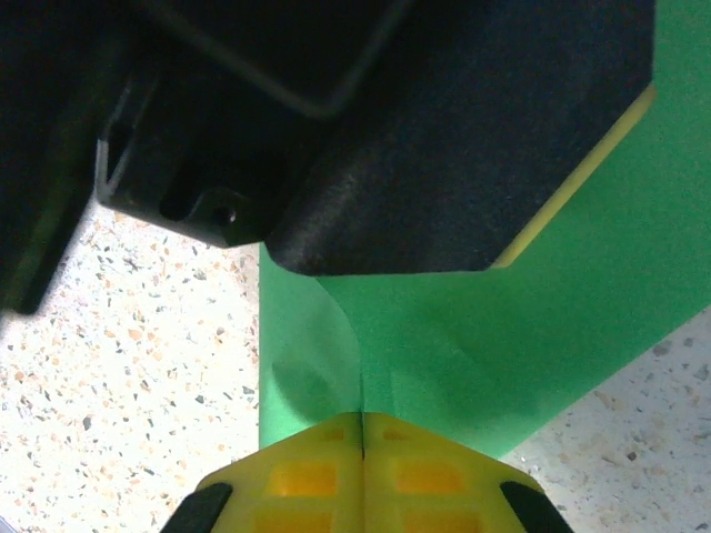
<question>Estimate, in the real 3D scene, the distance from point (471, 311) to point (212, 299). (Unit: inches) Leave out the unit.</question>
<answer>3.0</answer>
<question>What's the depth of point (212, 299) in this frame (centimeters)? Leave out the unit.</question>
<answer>13.2</answer>
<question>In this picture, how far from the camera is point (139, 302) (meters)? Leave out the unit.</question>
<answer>0.139</answer>
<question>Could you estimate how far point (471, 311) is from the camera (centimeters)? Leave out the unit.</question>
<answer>10.9</answer>
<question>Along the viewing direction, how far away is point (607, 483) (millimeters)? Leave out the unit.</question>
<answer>108</answer>
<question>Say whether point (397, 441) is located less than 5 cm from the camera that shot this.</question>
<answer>No.</answer>
